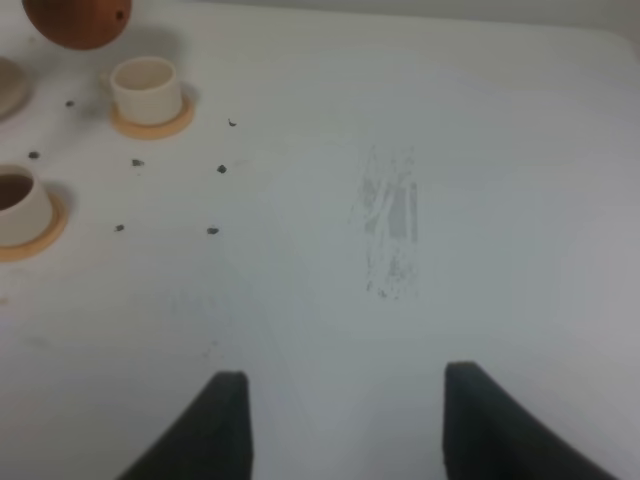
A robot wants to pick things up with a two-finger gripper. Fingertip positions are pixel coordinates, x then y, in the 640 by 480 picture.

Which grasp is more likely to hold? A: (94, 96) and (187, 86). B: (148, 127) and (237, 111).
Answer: A

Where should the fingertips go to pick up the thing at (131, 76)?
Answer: [[99, 111], [194, 95]]

